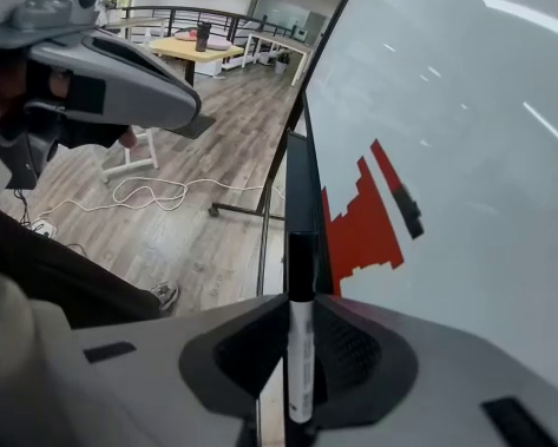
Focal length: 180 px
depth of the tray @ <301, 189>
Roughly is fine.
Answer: about 0.24 meters
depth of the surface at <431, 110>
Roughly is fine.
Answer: about 0.07 meters
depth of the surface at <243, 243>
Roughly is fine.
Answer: about 1.08 meters
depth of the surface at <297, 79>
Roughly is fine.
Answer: about 2.70 meters
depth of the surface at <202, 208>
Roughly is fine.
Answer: about 1.11 meters
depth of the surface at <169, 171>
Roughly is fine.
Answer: about 1.17 meters
